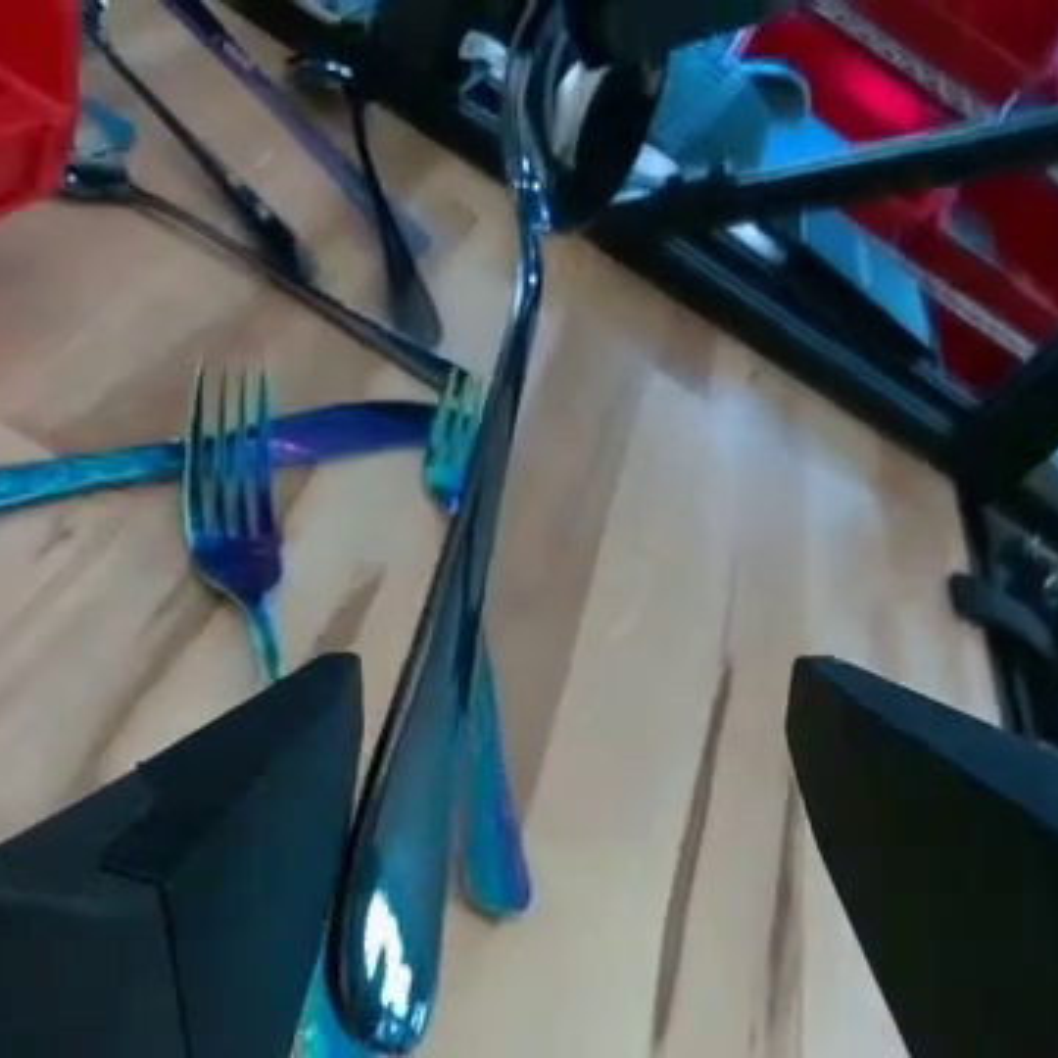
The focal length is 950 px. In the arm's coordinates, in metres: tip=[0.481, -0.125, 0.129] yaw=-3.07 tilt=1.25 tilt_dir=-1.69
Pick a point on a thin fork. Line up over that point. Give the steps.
Thin fork: pixel (495, 868)
Where the gripper would land: (216, 1054)
Gap right in the picture ≈ 0.058 m
Gap up in the picture ≈ 0.050 m
Picture right, in the arm's axes = (cos(yaw), sin(yaw)) = (cos(-3.07), sin(-3.07)) = (-0.997, -0.072)
Picture up, in the arm's axes = (-sin(yaw), cos(yaw)) = (0.072, -0.997)
Move = gap right · picture right + gap up · picture up = 0.058 · (-0.997, -0.072) + 0.050 · (0.072, -0.997) = (-0.054, -0.054) m
Goal = tip + move = (0.481, -0.125) + (-0.054, -0.054) = (0.427, -0.179) m
Length of the move = √((-0.054)² + (-0.054)²) = 0.076 m
Already lined up (within 0.02 m)? 0.076 ≥ 0.02, so no
